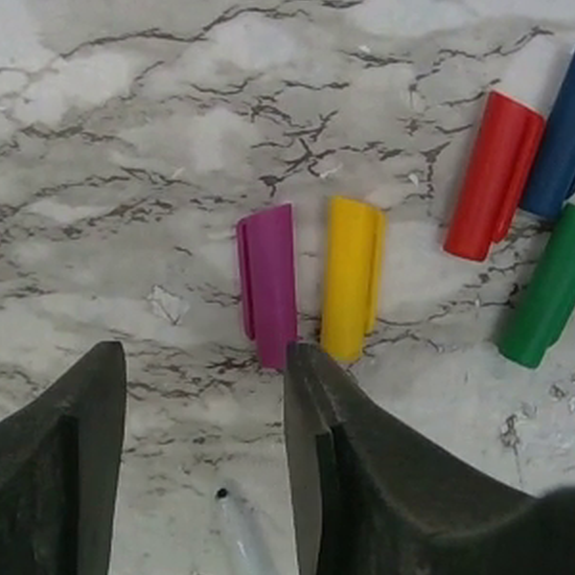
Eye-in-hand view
Suppose a tracker confused the two and placed the purple cap at pixel [267, 280] at the red cap at pixel [495, 175]'s location. In the image, is its error toward the left or right?
(A) right
(B) left
(A) right
Quick one: tapping the red cap at pixel [495, 175] to move it farther from the purple cap at pixel [267, 280]. right or left side, as seen in the image?
(A) left
(B) right
(A) left
